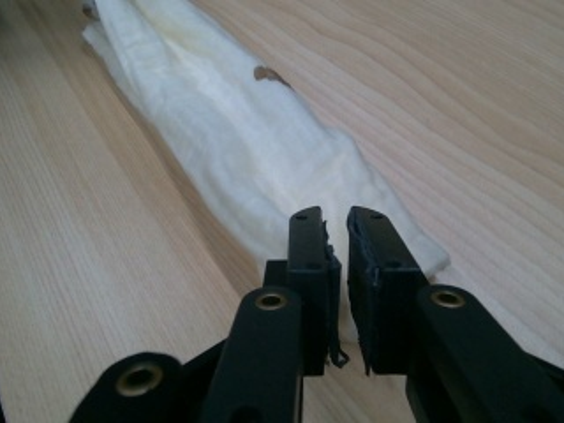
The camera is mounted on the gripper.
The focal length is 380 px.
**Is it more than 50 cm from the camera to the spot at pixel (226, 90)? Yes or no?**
no

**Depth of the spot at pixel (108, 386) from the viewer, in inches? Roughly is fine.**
2 in

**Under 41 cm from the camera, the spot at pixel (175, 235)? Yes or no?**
yes

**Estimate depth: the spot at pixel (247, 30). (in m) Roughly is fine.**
0.25 m

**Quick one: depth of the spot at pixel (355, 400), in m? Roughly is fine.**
0.13 m

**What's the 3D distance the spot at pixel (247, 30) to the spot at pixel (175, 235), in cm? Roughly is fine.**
15 cm

